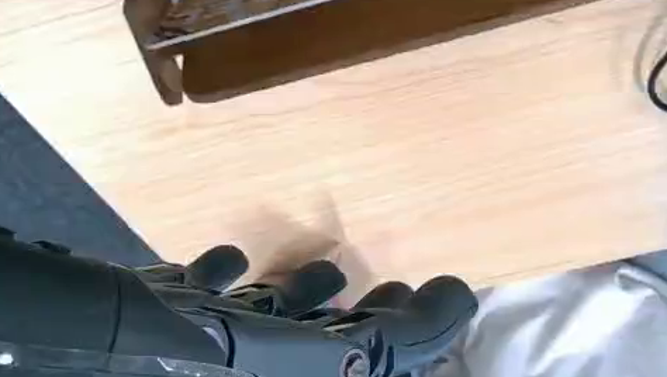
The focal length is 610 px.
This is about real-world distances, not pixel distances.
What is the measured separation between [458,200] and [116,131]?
26.9 cm

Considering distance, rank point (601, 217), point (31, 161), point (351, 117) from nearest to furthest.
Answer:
point (351, 117)
point (601, 217)
point (31, 161)

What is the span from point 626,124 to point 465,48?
15.6 centimetres

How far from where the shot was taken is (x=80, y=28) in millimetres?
322

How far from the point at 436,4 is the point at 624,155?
0.36 m

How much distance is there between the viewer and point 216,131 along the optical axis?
400 mm

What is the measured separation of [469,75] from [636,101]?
13.0 cm

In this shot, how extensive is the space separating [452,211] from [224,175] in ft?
0.63

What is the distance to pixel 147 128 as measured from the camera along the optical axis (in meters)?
0.39

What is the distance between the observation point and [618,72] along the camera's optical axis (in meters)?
0.40

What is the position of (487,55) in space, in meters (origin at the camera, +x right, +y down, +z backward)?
(0.094, -0.082, -0.371)

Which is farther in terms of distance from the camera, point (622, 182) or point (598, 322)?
point (598, 322)

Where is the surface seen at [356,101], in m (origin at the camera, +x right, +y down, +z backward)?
(0.015, -0.056, -0.393)

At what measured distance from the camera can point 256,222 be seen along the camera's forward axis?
491 mm

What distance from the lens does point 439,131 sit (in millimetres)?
425

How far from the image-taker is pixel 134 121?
0.39 meters

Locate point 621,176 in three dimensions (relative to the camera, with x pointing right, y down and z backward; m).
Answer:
(0.230, -0.010, -0.496)

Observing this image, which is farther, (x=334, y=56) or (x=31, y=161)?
(x=31, y=161)

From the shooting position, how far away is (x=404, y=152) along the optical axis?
0.44 meters

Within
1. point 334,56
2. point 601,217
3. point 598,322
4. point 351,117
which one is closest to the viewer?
point 334,56

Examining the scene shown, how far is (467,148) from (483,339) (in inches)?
22.33

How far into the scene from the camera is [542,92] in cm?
40.3

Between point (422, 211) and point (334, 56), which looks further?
point (422, 211)
